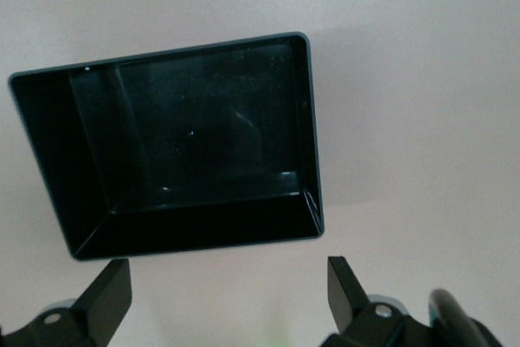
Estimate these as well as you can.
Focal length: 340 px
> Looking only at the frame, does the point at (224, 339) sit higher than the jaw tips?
No
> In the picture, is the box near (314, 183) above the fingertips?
Yes
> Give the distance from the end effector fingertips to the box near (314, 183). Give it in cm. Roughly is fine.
Approx. 27 centimetres
